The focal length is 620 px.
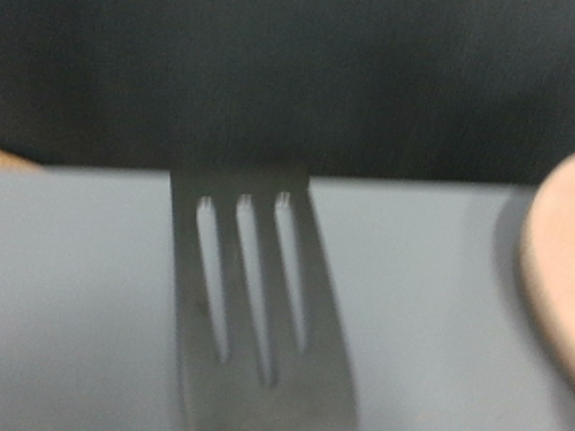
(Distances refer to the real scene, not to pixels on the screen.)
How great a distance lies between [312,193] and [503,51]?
17.3 cm

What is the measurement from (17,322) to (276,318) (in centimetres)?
6.5

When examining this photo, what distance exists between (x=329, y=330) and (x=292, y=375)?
0.053 feet

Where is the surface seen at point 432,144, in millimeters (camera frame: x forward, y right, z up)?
(370, 87, 43)

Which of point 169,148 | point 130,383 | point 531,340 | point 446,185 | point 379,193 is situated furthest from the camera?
point 169,148

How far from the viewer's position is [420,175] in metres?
0.390

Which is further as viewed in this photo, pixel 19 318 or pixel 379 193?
pixel 379 193

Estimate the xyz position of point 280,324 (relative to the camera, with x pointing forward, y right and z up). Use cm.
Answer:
(16.5, -0.2, -2.9)

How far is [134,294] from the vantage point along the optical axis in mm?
167

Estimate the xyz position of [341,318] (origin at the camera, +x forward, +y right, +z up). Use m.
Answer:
(0.170, 0.015, -0.028)

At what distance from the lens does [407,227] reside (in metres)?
0.193

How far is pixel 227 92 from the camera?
1.268 feet

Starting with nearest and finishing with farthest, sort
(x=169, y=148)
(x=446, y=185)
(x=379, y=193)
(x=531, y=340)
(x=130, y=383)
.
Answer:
1. (x=130, y=383)
2. (x=531, y=340)
3. (x=379, y=193)
4. (x=446, y=185)
5. (x=169, y=148)

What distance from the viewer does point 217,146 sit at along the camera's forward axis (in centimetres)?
42.6

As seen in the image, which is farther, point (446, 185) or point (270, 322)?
point (446, 185)

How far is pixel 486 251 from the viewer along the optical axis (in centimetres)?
19.2

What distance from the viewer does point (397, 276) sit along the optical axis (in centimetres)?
18.2

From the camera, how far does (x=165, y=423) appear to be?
149 mm

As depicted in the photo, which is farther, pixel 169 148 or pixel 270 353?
pixel 169 148

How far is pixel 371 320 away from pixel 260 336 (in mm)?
32

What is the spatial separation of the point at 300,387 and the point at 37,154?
399mm

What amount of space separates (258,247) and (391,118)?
0.210m

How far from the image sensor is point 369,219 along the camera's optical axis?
0.632 ft
